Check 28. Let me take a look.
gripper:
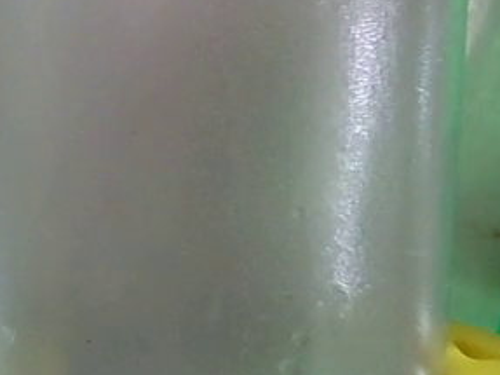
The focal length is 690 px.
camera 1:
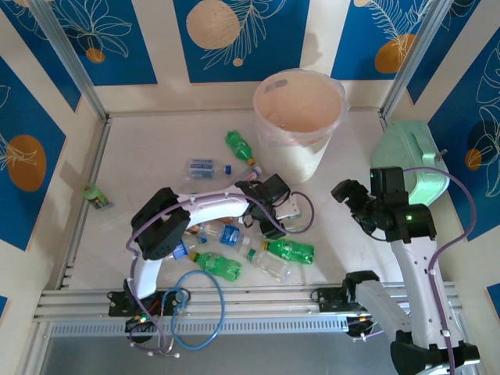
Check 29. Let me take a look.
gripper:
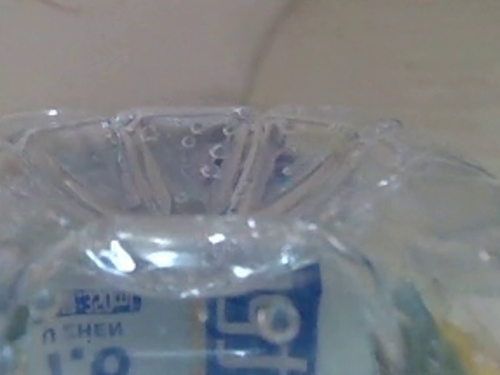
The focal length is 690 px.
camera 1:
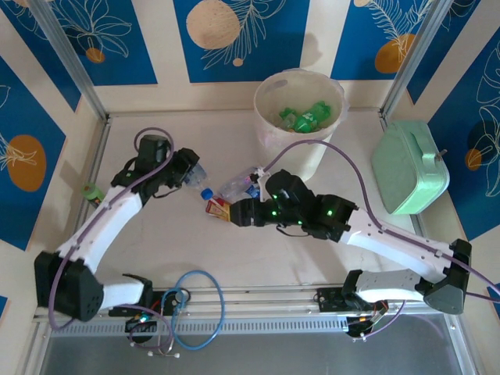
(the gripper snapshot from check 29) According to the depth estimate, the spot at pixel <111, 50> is 0.32 meters from the camera.
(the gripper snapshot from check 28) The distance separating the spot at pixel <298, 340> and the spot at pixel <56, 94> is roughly 0.04 meters.
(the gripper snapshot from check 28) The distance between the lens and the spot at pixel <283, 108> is 0.07 meters.
